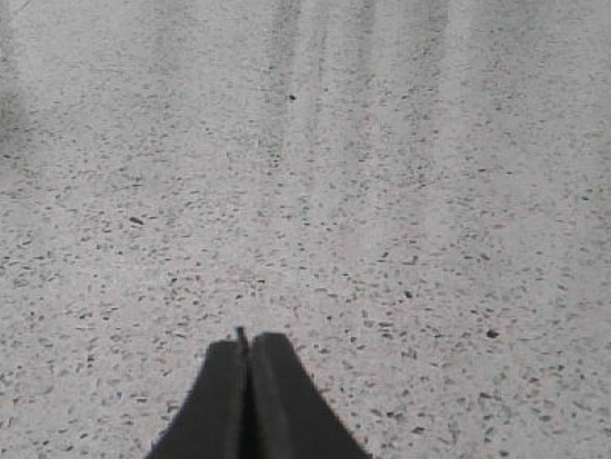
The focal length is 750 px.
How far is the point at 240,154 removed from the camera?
1.021 ft

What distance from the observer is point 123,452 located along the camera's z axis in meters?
0.184

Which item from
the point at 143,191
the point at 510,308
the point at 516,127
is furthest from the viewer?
the point at 516,127

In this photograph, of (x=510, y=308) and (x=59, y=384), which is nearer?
(x=59, y=384)

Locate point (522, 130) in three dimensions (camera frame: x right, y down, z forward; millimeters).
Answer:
(93, -43, 329)

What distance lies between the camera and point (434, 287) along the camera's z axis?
0.239 metres

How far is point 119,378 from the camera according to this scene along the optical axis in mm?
204

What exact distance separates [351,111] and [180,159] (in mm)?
86

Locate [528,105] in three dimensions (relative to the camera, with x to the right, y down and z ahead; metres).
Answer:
(0.101, -0.057, 0.351)

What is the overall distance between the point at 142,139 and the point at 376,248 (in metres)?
0.124

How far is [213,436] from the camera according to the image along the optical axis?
8.5cm

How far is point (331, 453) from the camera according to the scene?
3.23 inches

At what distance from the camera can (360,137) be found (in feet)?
1.061

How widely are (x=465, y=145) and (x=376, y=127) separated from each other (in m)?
0.039

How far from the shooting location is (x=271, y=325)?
0.733 feet

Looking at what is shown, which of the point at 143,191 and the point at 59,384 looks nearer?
the point at 59,384

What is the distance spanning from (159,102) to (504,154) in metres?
0.159

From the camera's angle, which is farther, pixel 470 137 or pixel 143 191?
pixel 470 137

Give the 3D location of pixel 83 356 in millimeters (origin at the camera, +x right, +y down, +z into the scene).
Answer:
(-62, 36, 211)

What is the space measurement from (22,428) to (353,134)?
7.41 inches

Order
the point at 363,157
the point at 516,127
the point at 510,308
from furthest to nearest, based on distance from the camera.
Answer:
1. the point at 516,127
2. the point at 363,157
3. the point at 510,308

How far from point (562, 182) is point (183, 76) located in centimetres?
19.2

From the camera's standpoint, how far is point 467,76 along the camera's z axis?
38.0cm
